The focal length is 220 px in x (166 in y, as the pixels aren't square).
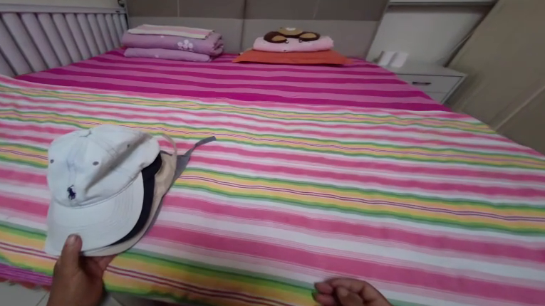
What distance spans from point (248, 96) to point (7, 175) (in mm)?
824

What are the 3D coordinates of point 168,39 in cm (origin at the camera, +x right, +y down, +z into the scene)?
(-68.1, -101.2, 128.0)

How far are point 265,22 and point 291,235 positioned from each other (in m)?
1.963

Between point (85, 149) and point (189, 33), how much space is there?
1.499 metres

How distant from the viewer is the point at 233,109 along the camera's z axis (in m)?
0.785

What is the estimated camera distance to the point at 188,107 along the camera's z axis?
74.3cm

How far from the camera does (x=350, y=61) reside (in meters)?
1.581

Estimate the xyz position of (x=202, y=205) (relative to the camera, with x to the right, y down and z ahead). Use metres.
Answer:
(-0.137, 0.133, 0.430)

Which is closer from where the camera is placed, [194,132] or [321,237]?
[321,237]

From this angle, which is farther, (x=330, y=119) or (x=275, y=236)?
(x=330, y=119)

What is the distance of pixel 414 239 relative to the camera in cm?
46.5

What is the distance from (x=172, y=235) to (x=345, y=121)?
2.238ft

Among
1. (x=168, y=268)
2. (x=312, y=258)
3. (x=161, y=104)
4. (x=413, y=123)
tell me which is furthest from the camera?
(x=413, y=123)

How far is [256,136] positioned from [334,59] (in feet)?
4.044

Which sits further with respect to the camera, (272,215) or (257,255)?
(272,215)

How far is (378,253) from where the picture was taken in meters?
0.429

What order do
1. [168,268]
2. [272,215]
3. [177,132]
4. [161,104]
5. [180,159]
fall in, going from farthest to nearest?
[161,104] → [177,132] → [180,159] → [272,215] → [168,268]

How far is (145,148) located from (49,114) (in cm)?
57.3

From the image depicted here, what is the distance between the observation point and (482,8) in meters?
1.795

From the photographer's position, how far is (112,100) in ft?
2.391

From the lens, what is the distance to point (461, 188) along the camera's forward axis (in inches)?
23.93

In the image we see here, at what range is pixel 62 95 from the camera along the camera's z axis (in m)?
0.711

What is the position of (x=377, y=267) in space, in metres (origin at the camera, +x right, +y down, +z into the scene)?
(0.146, 0.222, 0.412)
